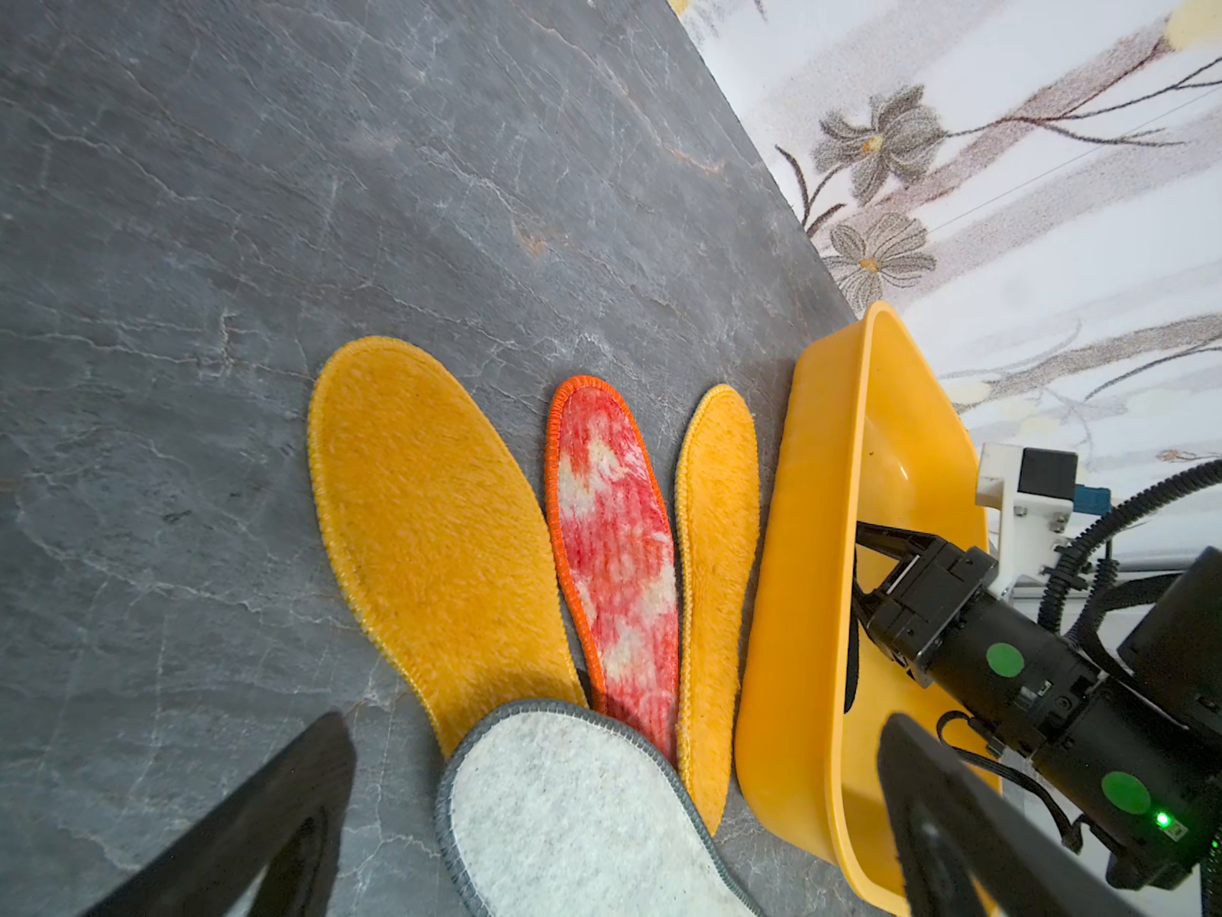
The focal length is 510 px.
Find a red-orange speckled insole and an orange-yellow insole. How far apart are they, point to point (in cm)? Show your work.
Red-orange speckled insole: at (610, 520), depth ≈ 24.7 cm
Orange-yellow insole: at (432, 523), depth ≈ 18.9 cm
Offset across the image ≈ 6.5 cm
Depth offset = 24.7 − 18.9 = 5.8 cm
Distance = √(offset across the image² + depth offset²) = √(6.5² + 5.8²) = 8.7 cm
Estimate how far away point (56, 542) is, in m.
0.13
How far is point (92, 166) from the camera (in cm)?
14.8
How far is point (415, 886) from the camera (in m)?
0.17
